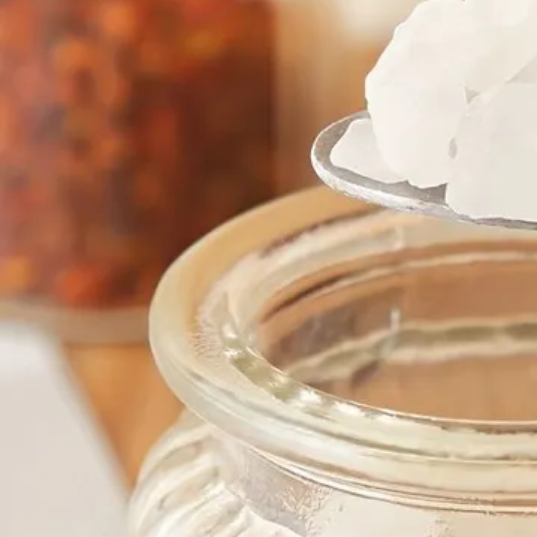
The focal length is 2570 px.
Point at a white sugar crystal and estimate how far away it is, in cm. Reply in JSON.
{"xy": [422, 91], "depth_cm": 28.6}
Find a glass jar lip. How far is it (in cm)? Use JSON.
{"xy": [491, 446], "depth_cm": 27.6}
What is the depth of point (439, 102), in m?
0.287
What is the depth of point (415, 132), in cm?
28.7
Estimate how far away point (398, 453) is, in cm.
27.7
